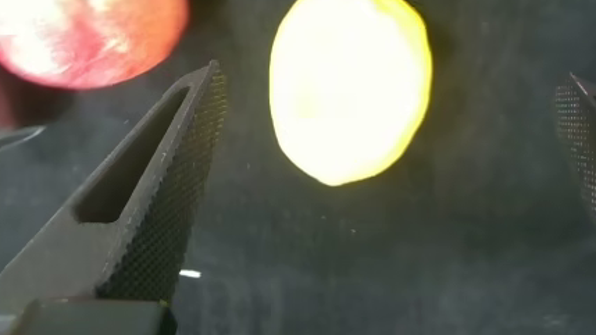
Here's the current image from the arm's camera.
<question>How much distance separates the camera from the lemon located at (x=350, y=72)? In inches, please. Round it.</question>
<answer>It's 6 in away.</answer>
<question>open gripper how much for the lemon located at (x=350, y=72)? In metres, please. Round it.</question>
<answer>It's about 0.07 m across.</answer>
